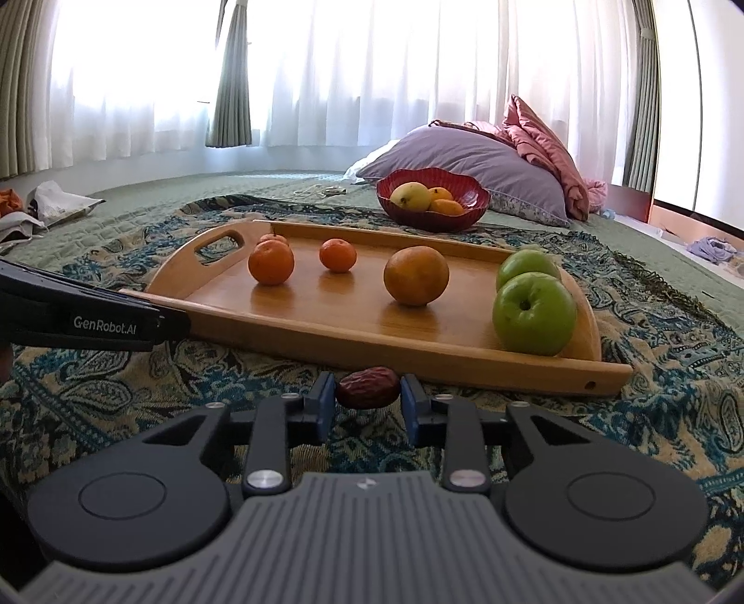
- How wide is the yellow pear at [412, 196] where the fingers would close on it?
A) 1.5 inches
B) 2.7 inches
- B) 2.7 inches
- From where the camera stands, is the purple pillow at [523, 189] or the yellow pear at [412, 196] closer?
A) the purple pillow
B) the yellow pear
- B) the yellow pear
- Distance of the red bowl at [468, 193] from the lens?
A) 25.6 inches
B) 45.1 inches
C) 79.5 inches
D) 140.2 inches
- A) 25.6 inches
